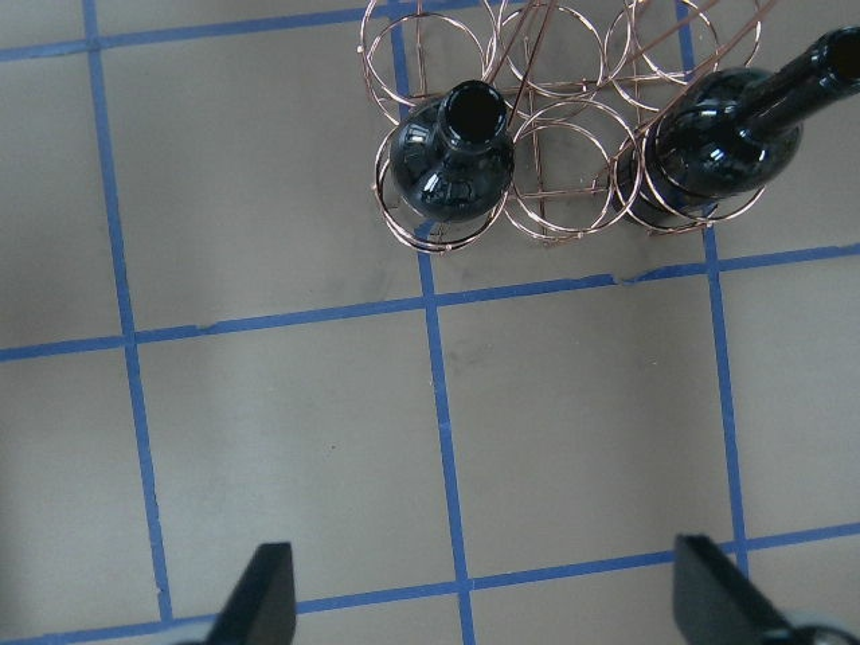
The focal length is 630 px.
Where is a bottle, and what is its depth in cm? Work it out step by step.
Pixel: (470, 182)
Endpoints: (429, 100), (485, 212)
Size in the image = √((485 - 429)² + (212 - 100)²) = 125 px
True size ≈ 6.7 cm
Depth = focal length · true size / size in the image = 630 · 6.7 / 125 = 33.8 cm
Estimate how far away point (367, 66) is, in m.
0.407
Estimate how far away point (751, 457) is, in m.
0.529
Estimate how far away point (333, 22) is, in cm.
50.3
